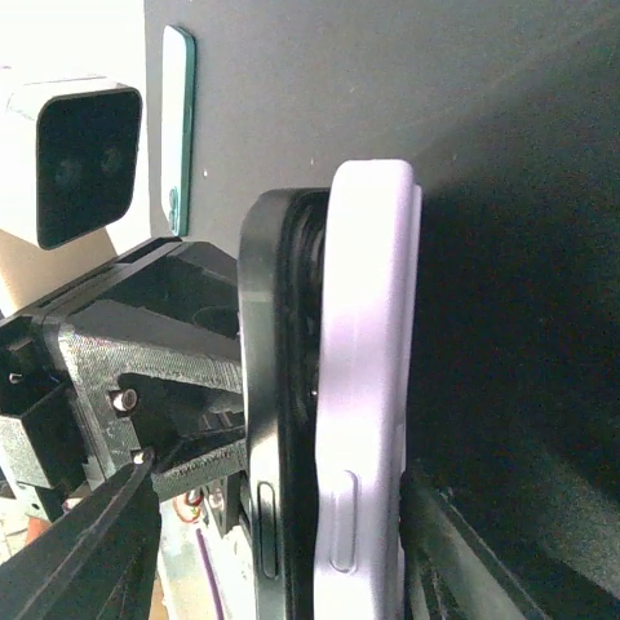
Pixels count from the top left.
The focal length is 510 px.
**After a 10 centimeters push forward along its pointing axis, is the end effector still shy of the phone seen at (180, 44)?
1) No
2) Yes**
2

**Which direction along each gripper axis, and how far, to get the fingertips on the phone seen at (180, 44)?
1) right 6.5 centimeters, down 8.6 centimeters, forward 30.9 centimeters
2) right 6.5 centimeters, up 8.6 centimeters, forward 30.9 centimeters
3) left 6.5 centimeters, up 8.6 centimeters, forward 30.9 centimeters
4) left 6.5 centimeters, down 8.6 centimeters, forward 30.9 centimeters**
3

